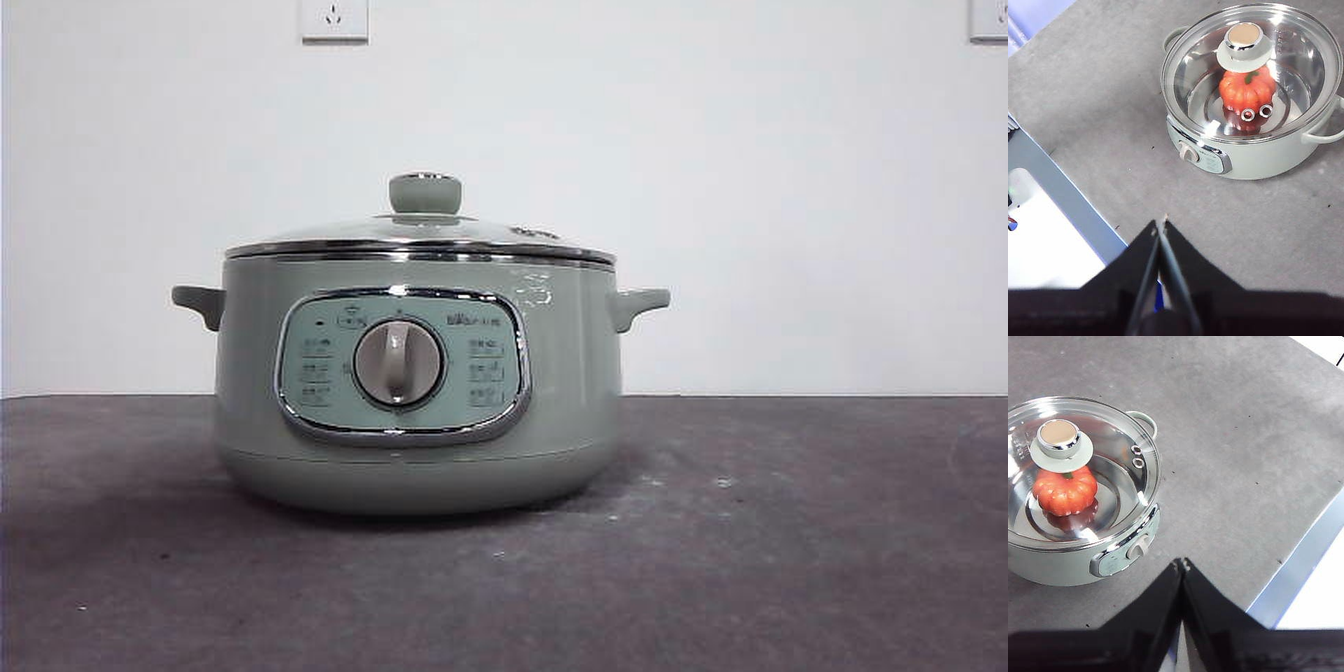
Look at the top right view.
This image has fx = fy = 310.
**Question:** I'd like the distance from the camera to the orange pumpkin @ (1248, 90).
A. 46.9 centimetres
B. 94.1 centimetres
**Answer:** A.

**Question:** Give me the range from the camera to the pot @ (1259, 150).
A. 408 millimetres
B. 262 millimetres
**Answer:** A.

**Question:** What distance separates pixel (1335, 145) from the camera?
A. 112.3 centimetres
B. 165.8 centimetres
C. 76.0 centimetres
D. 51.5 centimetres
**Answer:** D.

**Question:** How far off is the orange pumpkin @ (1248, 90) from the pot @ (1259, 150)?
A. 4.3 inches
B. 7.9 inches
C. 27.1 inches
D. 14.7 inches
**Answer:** A.

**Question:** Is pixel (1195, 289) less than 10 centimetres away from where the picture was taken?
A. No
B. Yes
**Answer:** B.

